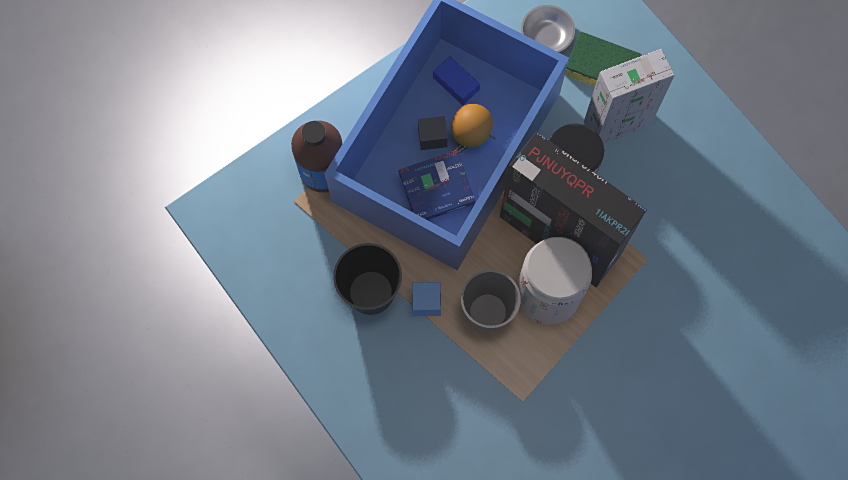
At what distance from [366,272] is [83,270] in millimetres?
1107

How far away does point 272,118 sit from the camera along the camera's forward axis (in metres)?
2.614

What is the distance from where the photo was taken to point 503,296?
1592 millimetres

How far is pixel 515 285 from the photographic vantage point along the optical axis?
1534 mm

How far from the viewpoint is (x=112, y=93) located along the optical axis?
8.638 ft

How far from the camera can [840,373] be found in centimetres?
158.4

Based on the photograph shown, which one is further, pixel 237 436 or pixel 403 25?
pixel 403 25

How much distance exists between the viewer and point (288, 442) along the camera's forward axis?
2416mm

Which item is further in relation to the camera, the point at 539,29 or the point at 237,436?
the point at 237,436

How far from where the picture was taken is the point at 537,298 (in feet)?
4.881

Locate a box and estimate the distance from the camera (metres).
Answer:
(568, 204), 1.427 metres

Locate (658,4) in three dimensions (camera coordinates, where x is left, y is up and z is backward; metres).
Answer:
(-0.530, 0.532, -2.686)

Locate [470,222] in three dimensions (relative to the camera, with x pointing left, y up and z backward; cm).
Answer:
(-5.9, 2.2, -151.8)

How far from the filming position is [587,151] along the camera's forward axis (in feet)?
5.099

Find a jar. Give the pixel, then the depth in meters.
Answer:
[554, 280], 1.474 meters

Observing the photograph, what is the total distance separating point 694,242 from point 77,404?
54.77 inches

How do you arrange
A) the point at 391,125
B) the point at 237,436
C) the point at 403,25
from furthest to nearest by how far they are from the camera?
the point at 403,25 > the point at 237,436 > the point at 391,125

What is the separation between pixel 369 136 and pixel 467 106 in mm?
140

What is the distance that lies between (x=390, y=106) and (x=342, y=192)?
151 millimetres
